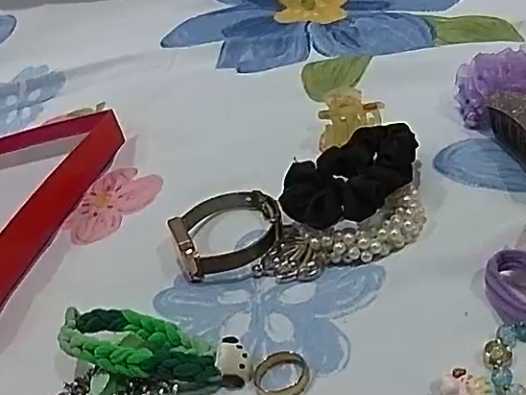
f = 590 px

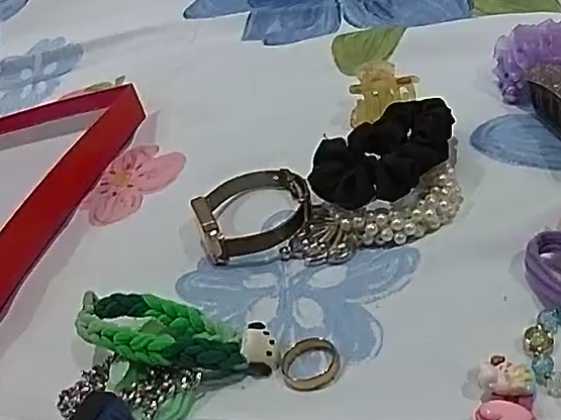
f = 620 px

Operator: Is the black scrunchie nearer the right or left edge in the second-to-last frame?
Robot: right
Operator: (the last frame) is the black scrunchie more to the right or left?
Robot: right
